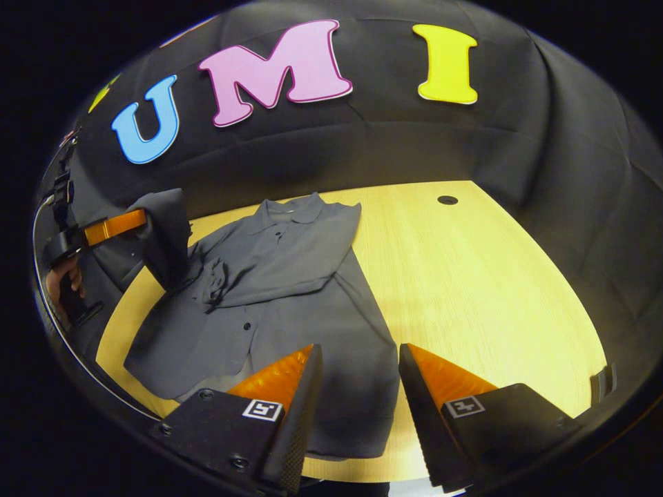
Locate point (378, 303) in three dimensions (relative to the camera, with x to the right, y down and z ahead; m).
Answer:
(0.066, 0.088, 0.298)

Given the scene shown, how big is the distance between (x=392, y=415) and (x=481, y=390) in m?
0.15

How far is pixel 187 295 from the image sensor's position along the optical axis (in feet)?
1.31

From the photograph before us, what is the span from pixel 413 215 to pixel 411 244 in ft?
0.37

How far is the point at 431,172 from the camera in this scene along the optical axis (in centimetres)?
56.0

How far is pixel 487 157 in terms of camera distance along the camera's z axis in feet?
1.56

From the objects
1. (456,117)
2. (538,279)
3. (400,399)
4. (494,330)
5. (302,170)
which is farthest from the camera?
(302,170)

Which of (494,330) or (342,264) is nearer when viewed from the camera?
(494,330)

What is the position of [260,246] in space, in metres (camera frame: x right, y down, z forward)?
(-0.166, -0.005, 0.498)

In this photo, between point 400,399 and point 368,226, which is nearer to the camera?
point 400,399

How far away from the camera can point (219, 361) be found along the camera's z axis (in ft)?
0.84

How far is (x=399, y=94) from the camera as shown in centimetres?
38.0

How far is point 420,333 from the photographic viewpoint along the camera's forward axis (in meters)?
0.24

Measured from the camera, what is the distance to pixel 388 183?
61.2cm

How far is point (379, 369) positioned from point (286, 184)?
59.3 cm

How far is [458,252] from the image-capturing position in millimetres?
340

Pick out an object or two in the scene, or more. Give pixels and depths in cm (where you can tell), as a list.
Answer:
- sleeve (164, 231)
- shirt (297, 304): 32.3 cm

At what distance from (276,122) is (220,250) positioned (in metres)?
0.40
